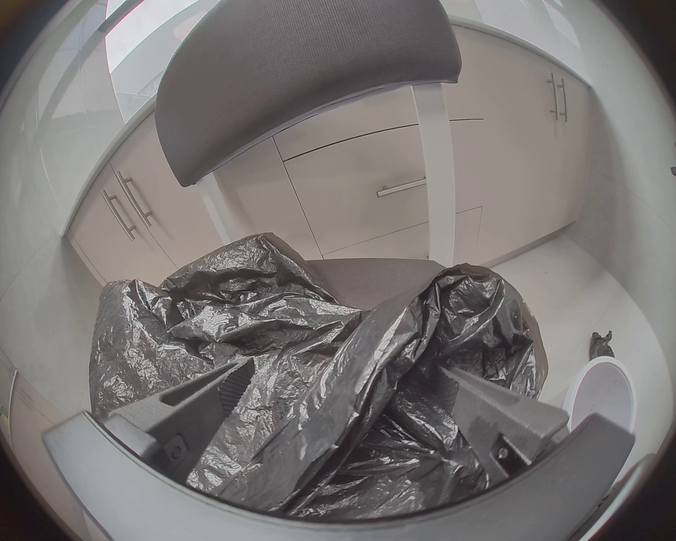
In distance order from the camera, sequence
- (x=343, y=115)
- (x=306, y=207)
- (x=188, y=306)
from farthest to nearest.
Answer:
1. (x=306, y=207)
2. (x=343, y=115)
3. (x=188, y=306)

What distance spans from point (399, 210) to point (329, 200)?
0.515 ft

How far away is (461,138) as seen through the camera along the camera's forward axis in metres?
0.300

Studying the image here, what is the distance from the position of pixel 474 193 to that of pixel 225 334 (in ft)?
1.833

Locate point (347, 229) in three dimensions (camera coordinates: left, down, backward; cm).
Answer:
(-2.1, -9.0, -40.2)

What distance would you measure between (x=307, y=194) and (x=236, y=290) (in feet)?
0.772

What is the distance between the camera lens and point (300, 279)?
164 millimetres

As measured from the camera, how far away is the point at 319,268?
0.711ft

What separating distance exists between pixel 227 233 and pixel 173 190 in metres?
0.169

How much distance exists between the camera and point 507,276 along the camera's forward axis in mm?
585

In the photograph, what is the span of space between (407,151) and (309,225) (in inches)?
9.83

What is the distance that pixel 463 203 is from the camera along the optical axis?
39.7 cm

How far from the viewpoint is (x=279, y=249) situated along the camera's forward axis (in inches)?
7.18

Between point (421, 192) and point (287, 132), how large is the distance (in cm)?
29.8

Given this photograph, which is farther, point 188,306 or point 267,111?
point 188,306

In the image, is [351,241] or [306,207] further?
[351,241]

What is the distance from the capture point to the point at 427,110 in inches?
4.47

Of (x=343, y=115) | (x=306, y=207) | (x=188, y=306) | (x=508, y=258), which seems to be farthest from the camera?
(x=508, y=258)

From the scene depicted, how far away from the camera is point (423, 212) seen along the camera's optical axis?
0.404 metres

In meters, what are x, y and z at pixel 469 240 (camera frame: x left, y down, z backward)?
(-0.386, -0.089, -0.471)

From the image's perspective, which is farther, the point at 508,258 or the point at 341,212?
the point at 508,258

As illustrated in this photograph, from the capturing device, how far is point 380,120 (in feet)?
0.896

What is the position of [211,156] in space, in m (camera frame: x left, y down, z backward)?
(0.154, -0.139, -0.176)
